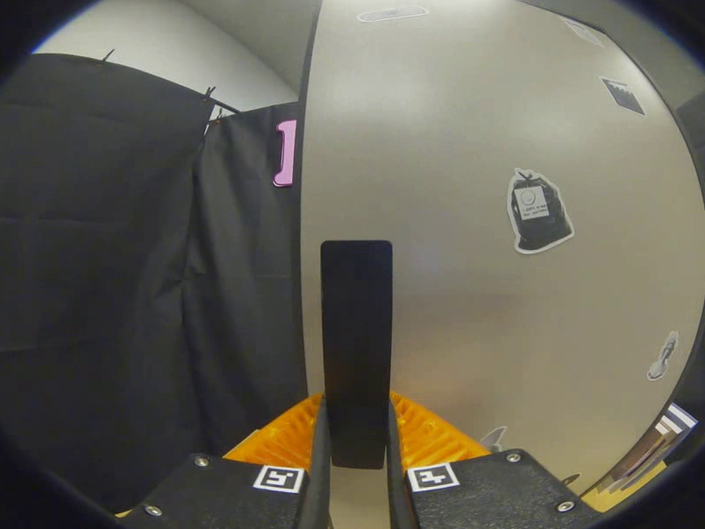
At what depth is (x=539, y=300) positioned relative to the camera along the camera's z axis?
12.7 cm

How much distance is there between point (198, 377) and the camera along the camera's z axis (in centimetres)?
82.7

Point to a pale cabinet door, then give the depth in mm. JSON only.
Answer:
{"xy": [494, 206], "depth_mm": 132}

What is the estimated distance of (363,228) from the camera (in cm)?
14.3

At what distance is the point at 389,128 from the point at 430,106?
0.098 ft

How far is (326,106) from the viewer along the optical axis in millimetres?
146

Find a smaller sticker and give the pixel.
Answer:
[662, 357]

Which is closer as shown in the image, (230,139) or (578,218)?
(578,218)

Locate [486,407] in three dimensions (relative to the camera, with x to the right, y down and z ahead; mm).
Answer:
(76, 94, 133)

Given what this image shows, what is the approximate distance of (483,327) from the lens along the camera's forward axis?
0.134 metres

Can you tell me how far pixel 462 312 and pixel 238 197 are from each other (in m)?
1.024

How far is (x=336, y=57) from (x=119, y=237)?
89.2cm

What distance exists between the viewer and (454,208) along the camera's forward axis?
136 millimetres

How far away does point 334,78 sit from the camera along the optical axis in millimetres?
145

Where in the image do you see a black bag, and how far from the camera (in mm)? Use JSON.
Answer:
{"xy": [538, 211], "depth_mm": 127}

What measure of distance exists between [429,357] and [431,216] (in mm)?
83

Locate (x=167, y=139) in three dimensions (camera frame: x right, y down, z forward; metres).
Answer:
(-0.717, -0.552, 0.837)

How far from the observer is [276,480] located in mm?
57

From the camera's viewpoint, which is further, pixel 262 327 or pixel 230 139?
pixel 230 139

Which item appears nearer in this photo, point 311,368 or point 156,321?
point 311,368

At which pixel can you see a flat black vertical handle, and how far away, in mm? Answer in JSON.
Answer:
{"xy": [356, 339], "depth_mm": 111}
